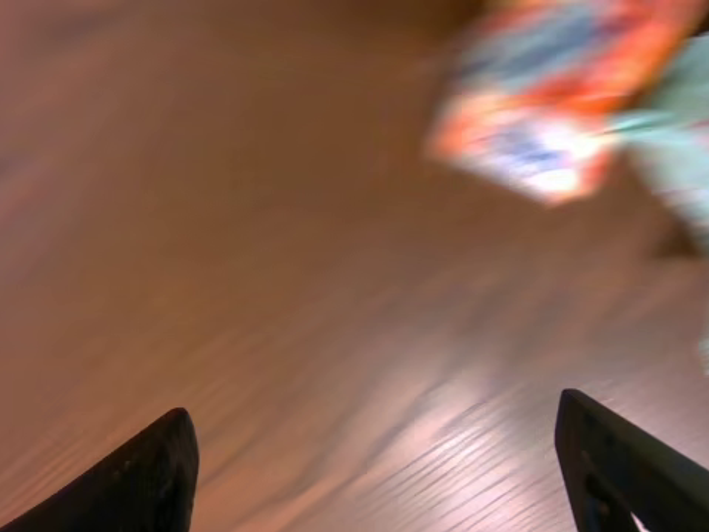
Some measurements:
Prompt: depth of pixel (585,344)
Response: It's about 206 mm away.

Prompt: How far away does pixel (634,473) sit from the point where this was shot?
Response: Maybe 71 mm.

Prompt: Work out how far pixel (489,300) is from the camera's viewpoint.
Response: Estimated at 211 mm.

